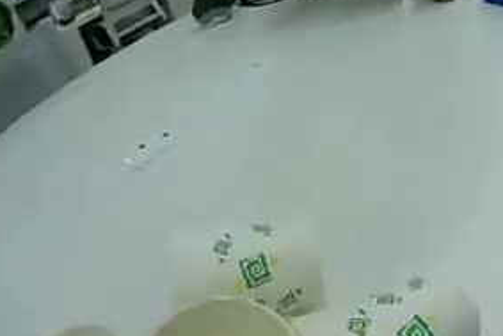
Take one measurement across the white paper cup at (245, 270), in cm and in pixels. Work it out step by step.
True span ≈ 8.7 cm
Edge pixels: (171, 270), (320, 270)
Apparent span = 320 - 171 = 149 px
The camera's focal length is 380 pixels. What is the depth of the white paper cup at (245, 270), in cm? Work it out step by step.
Depth = focal length · true span / apparent span = 380 · 8.7 / 149 = 22.2 cm
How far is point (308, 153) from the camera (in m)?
0.372
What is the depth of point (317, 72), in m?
0.515
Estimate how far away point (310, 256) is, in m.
0.215
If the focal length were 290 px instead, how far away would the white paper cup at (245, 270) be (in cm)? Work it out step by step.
Depth = focal length · true span / apparent span = 290 · 8.7 / 149 = 16.9 cm
